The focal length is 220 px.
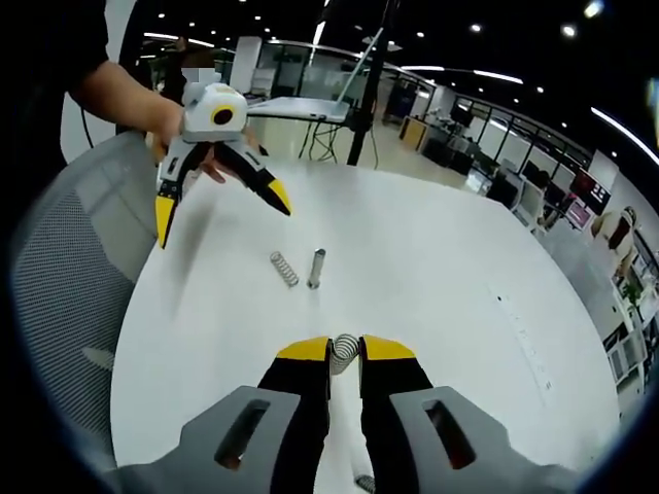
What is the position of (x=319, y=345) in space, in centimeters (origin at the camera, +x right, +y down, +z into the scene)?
(-0.9, 4.9, 9.6)

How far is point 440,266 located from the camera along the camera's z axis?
36.0 cm

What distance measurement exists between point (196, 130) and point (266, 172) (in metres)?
0.11

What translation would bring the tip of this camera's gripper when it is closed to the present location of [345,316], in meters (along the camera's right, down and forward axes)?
(0.004, 0.024, 0.119)

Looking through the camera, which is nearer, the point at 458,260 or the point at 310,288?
the point at 310,288

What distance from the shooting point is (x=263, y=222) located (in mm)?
338

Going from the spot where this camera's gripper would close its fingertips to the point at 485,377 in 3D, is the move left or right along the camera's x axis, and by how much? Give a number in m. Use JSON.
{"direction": "right", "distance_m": 0.193}

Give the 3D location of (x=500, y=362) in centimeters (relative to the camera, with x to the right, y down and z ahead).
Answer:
(24.1, 17.8, 21.9)

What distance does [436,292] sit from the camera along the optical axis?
1.006 ft

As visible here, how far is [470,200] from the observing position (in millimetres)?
706

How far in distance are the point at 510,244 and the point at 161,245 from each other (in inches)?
31.25

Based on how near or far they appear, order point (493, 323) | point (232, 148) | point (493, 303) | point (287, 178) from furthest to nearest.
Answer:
1. point (287, 178)
2. point (493, 303)
3. point (493, 323)
4. point (232, 148)

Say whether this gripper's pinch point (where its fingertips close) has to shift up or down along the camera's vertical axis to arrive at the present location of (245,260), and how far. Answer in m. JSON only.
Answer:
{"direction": "up", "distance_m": 0.038}

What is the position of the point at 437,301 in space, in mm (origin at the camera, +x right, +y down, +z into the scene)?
(147, 86, 294)

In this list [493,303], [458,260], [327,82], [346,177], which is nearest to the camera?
[493,303]

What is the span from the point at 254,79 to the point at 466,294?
19.710 feet

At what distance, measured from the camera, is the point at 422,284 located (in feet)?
1.03

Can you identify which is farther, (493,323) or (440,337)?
(493,323)

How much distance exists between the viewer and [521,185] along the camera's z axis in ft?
9.26

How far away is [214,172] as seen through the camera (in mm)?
273

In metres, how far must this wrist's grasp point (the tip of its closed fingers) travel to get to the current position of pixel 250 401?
0.08

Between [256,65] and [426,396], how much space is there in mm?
6187

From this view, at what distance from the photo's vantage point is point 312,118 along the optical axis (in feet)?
1.43

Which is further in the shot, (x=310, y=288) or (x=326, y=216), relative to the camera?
(x=326, y=216)

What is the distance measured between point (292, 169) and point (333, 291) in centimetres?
37.4

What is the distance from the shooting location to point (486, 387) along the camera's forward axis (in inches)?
7.41

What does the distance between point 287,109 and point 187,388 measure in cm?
55.7
